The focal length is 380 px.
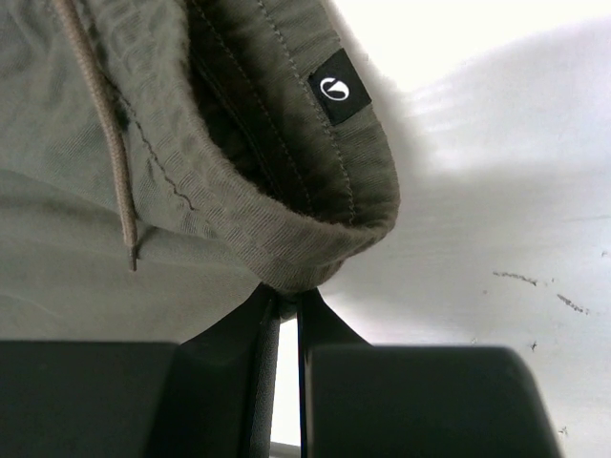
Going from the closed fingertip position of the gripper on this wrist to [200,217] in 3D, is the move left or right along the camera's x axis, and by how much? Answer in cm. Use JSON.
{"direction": "left", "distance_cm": 3.2}

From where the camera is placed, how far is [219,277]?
0.581 ft

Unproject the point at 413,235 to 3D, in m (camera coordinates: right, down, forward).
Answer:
(0.041, 0.000, 0.143)

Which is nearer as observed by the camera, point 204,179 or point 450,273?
point 204,179

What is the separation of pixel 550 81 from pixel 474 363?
10.4 centimetres

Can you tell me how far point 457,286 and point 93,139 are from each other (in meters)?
0.160

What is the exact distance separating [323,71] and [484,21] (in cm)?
4.6

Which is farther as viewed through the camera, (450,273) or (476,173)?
(450,273)

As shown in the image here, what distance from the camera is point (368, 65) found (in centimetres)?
11.7

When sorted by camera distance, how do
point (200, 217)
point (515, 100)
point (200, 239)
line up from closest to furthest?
point (515, 100) → point (200, 217) → point (200, 239)

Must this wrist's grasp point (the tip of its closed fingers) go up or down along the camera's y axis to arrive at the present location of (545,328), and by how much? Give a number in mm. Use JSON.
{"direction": "down", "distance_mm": 20}

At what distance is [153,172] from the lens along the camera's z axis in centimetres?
14.4

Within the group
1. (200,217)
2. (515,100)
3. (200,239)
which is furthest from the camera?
(200,239)

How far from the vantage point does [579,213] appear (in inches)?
4.68

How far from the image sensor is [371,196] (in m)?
0.123

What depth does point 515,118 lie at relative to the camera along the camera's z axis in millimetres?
111

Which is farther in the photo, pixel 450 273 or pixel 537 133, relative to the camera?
pixel 450 273

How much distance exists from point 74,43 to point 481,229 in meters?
0.157

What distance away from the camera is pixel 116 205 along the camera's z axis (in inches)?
6.51

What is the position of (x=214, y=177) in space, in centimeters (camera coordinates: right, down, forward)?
(-2.8, -1.7, 11.3)

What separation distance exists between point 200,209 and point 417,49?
86mm

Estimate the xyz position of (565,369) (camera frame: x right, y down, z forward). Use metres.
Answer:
(0.107, 0.056, 0.152)

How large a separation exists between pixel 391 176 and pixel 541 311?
3.24 inches

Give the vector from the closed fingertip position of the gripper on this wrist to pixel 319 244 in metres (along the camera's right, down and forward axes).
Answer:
(0.010, -0.014, -0.040)

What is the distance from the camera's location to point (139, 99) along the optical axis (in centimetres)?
13.1

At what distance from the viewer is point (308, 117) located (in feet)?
0.391

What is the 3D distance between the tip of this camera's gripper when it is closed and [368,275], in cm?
3.5
